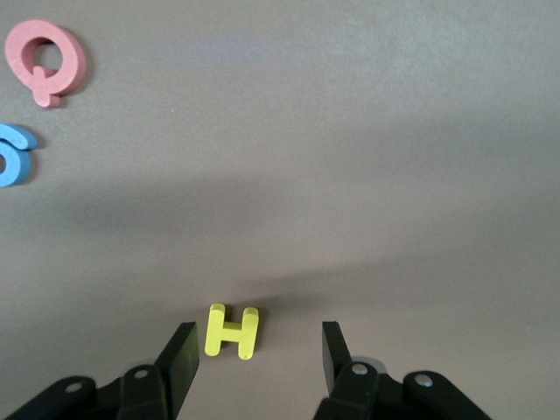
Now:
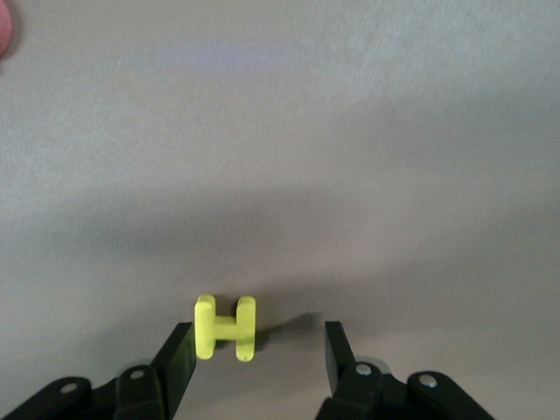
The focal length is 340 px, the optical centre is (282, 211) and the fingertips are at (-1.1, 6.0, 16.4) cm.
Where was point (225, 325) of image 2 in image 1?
[230, 328]
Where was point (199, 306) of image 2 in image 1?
[210, 312]
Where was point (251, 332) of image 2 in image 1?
[253, 335]
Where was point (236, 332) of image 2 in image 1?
[240, 336]
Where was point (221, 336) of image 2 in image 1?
[226, 338]
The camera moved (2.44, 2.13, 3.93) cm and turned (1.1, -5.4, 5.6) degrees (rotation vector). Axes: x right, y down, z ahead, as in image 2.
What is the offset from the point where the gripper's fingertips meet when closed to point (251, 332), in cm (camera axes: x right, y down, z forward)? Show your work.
Match in image 1: (253, 335)
Lens distortion: small
Without the rotation = (253, 335) rotated by (-1.1, 5.4, -5.6) degrees = (298, 343)
Parallax in x = 298 - 251 = 47 px
Pixels from centre = 298 - 282 = 16 px
Depth = (focal length · move right - pixels from centre · move ahead) / parallax = (340 · 2.44 - 16 · 3.93) / 47 = (829.6 - 62.88) / 47 = 766.72 / 47 = 16.3 cm
Right of the camera = (x - centre x) · depth / focal length = (251 - 282) · 16.3 / 340 = -1.5 cm
Down from the camera = (y - centre y) · depth / focal length = (332 - 211) · 16.3 / 340 = 5.8 cm
Offset = (right, down, depth) - fingertips = (-1.5, 5.8, 16.3) - (-1.1, 6.0, 16.4) = (-0.4, -0.2, -0.1) cm
Between the fingers? yes
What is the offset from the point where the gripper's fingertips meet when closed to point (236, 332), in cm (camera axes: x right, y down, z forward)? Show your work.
Match in image 1: (240, 336)
Lens distortion: small
Without the rotation = (240, 336) rotated by (-1.1, 5.4, -5.6) degrees = (285, 345)
Parallax in x = 285 - 236 = 49 px
Pixels from centre = 285 - 282 = 3 px
Depth = (focal length · move right - pixels from centre · move ahead) / parallax = (340 · 2.44 - 3 · 3.93) / 49 = (829.6 - 11.79) / 49 = 817.81 / 49 = 16.7 cm
Right of the camera = (x - centre x) · depth / focal length = (236 - 282) · 16.7 / 340 = -2.3 cm
Down from the camera = (y - centre y) · depth / focal length = (332 - 211) · 16.7 / 340 = 5.9 cm
Offset = (right, down, depth) - fingertips = (-2.3, 5.9, 16.7) - (-1.1, 6.0, 16.4) = (-1.2, -0.1, 0.3) cm
Between the fingers? yes
